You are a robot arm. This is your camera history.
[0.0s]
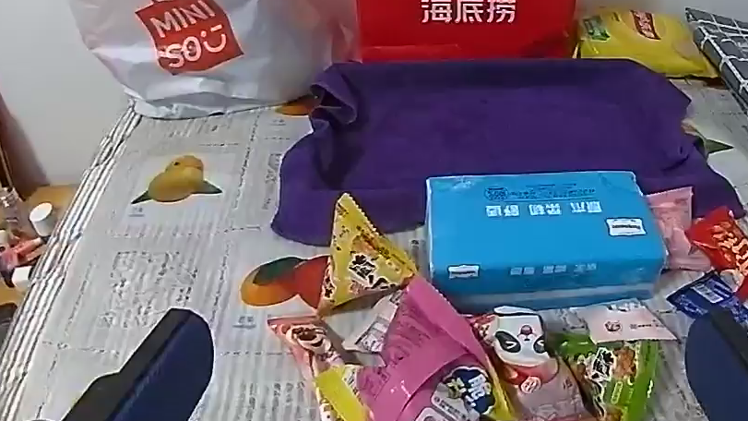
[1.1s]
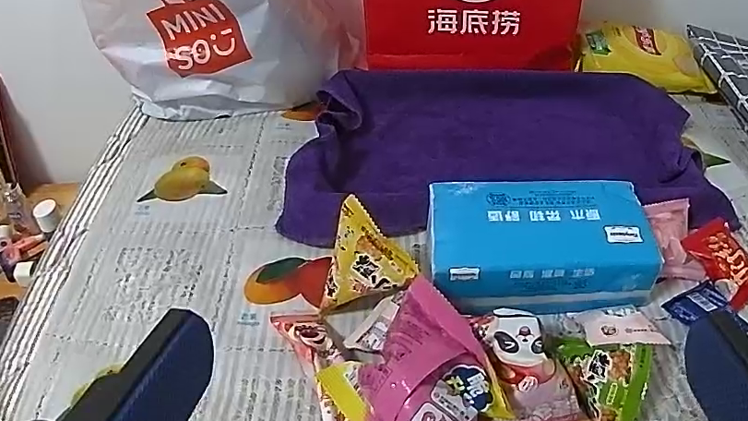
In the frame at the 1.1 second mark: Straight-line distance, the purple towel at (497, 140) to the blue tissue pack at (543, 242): 20.4 cm.
